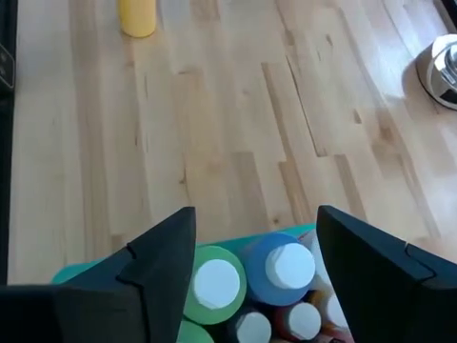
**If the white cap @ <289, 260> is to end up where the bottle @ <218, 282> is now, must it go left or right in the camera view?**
Left.

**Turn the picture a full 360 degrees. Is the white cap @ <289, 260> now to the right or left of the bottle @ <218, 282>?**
Right.

